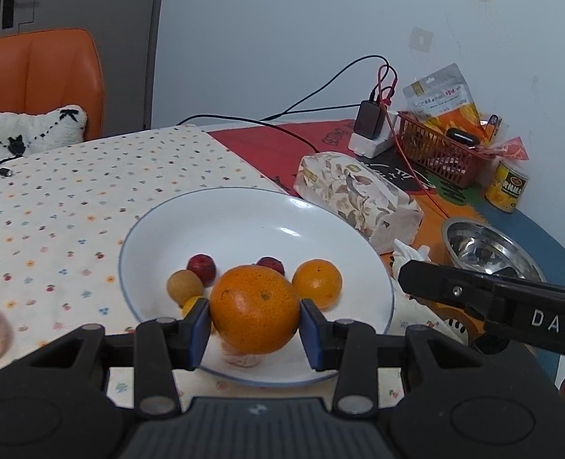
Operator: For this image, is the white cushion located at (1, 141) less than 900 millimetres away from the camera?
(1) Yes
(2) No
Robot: 1
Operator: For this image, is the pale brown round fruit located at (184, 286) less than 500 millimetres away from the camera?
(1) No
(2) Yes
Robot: 2
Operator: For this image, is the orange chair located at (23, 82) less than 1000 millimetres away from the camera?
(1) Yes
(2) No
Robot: 1
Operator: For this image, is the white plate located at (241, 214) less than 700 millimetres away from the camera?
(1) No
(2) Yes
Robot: 2
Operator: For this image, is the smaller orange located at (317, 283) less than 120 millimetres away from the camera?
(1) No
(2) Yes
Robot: 1
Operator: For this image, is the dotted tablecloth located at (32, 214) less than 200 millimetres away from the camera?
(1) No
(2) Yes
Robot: 1
